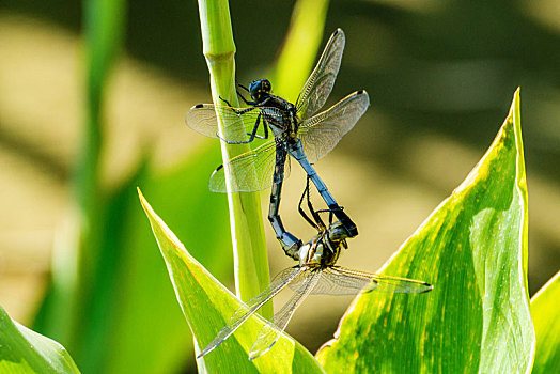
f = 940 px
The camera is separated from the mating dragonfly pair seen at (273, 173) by 11.0 inches.
